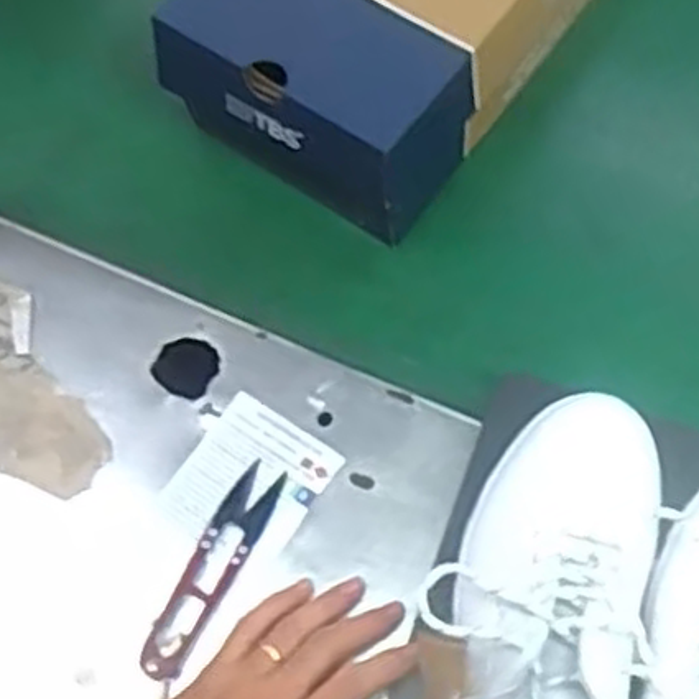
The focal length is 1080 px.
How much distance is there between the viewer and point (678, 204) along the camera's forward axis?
69.5 cm

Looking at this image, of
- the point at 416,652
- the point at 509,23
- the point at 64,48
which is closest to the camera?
the point at 416,652

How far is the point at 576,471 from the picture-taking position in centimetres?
54.2

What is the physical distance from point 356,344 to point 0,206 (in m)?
0.26

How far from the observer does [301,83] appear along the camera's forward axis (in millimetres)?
596

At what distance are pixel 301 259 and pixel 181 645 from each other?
0.24 meters

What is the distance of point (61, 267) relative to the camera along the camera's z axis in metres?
0.69

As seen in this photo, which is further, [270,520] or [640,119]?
[640,119]

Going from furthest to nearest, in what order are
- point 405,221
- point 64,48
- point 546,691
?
point 64,48 > point 405,221 > point 546,691

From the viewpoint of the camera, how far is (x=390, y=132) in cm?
57.7

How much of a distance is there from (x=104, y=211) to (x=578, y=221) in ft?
1.03

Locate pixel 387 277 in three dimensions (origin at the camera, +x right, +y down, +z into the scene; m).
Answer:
(0.025, -0.047, 0.694)

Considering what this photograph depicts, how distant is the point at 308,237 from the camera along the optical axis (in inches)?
27.91

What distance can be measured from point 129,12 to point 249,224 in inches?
8.06

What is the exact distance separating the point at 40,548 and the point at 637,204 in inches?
16.44

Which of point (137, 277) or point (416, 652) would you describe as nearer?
point (416, 652)

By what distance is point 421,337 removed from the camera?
669mm

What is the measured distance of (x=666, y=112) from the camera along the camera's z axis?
71.8 cm

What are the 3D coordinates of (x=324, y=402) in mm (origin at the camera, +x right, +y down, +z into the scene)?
(-14, 30, 642)

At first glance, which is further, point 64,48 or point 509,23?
point 64,48

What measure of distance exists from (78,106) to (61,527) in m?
0.30

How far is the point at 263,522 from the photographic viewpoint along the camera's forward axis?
0.62 m

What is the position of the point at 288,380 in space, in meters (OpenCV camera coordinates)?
(-0.035, 0.017, 0.650)
